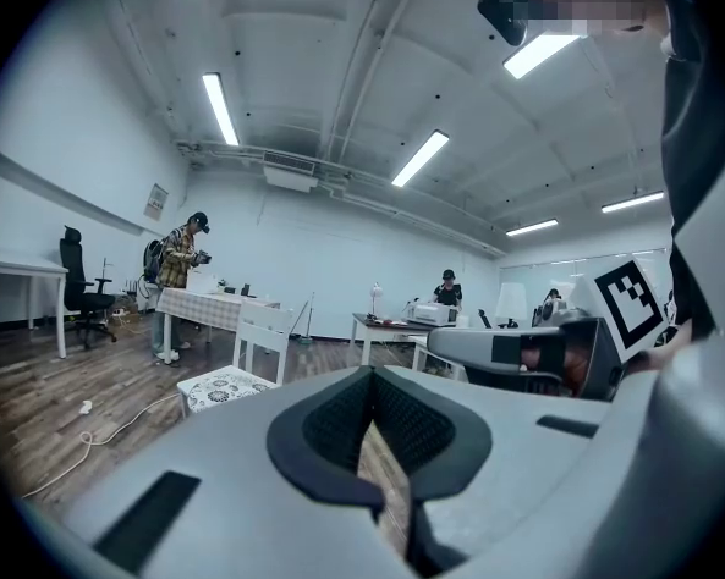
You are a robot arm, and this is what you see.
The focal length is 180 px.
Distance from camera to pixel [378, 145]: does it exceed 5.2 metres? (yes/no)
No

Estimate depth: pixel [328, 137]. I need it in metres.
~2.41 metres

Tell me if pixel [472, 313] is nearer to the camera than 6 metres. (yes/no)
Yes

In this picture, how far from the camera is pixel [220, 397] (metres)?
~0.67 metres

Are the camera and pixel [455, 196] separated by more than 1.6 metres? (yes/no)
Yes

